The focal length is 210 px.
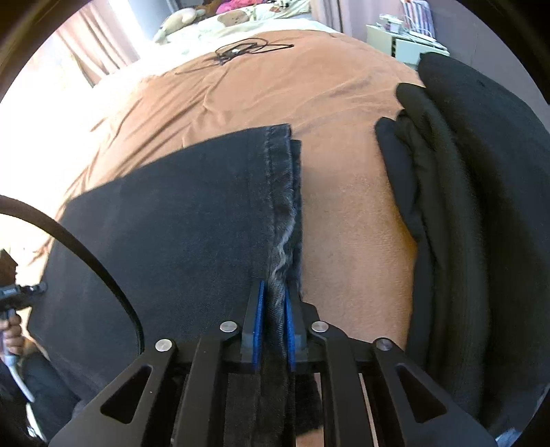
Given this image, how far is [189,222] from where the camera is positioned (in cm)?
17.8

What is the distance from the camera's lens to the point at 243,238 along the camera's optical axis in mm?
154

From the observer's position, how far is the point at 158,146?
1.044ft

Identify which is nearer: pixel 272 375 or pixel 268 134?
pixel 272 375

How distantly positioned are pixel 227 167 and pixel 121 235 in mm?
143

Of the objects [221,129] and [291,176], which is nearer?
[291,176]

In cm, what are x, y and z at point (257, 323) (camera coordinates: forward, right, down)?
(8.2, -0.6, 3.7)

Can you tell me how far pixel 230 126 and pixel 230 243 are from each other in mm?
202

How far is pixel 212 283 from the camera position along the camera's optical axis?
15.0cm

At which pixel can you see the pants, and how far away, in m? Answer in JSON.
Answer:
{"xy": [179, 220], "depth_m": 0.183}

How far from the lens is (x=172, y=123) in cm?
34.1

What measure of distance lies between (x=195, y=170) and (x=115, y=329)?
0.604ft

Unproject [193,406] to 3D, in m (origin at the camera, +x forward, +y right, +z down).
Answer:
(0.039, -0.020, 0.045)

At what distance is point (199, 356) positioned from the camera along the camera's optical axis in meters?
0.059

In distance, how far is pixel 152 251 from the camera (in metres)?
0.178

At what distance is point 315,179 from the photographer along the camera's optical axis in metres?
0.201

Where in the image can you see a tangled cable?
(248, 49)

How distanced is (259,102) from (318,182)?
191 mm

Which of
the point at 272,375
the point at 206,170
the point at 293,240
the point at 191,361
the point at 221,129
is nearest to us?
the point at 191,361
